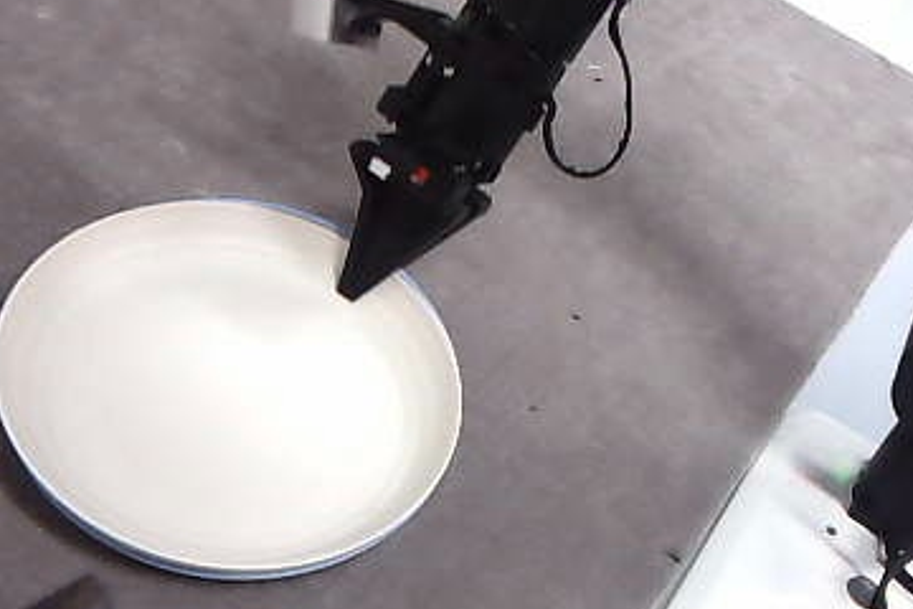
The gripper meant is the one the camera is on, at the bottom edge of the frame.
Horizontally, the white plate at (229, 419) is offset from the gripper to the left.
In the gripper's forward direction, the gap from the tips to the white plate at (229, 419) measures 37.7 cm.
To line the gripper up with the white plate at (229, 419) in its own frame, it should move 14.6 cm to the left and 15.6 cm down.
